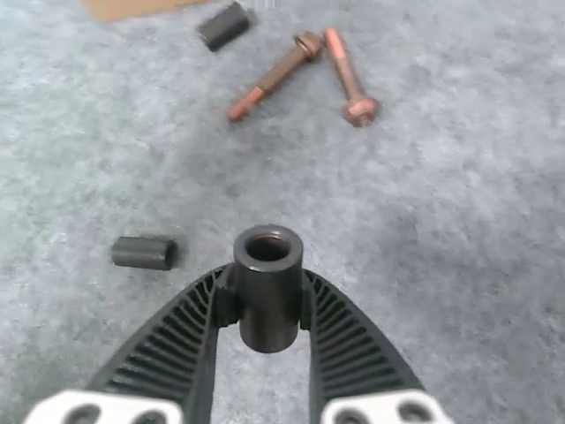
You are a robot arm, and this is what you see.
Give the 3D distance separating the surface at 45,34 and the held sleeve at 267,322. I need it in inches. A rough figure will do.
13 inches
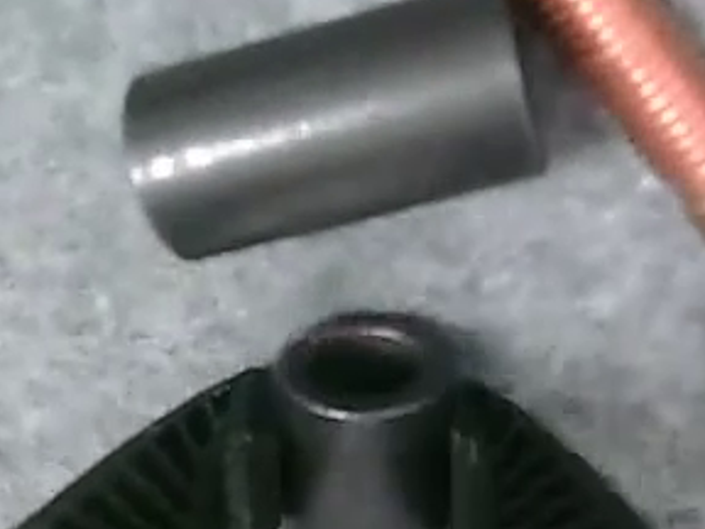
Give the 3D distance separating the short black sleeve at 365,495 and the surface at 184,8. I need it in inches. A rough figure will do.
2 inches
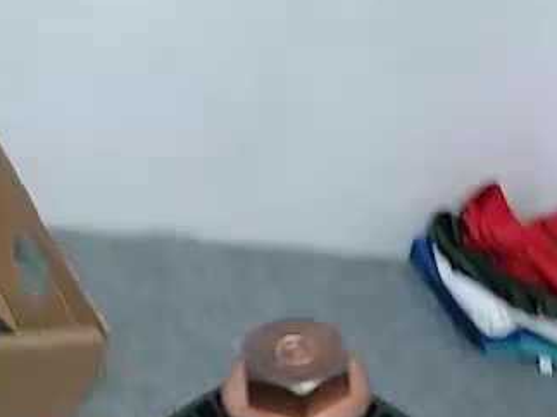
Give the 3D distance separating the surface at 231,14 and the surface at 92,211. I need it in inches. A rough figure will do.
7 inches
